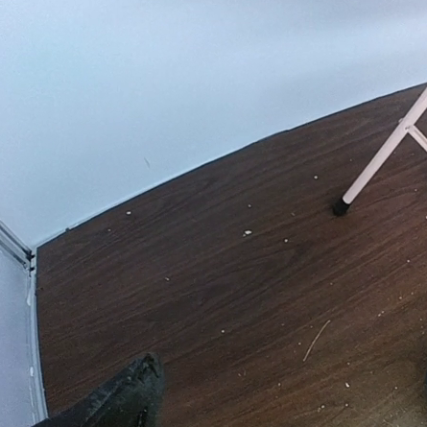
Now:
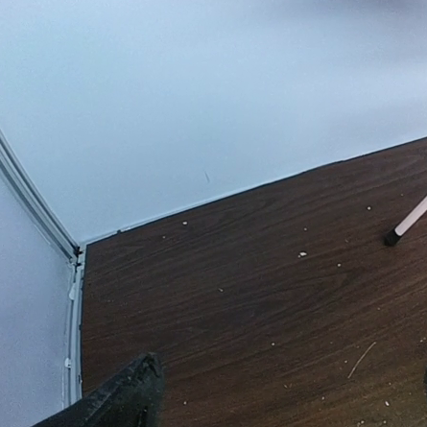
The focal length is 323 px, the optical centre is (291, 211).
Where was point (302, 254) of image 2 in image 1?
[247, 233]
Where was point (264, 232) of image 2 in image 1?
[207, 214]
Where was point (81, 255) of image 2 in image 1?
[33, 259]
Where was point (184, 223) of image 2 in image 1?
[128, 213]
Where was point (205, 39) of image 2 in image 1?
[127, 20]
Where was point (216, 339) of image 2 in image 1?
[166, 331]
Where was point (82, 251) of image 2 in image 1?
[33, 255]
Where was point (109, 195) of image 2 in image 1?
[52, 194]
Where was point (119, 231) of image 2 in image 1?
[67, 229]
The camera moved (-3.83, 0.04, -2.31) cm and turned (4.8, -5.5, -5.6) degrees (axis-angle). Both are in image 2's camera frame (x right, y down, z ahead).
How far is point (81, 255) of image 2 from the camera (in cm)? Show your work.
Same point in image 1: (33, 259)
Lens distortion: too large to triangulate
Depth ≈ 51.0 cm
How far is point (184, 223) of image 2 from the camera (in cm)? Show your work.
Same point in image 1: (128, 213)
Lens distortion: too large to triangulate
Depth ≈ 53.1 cm
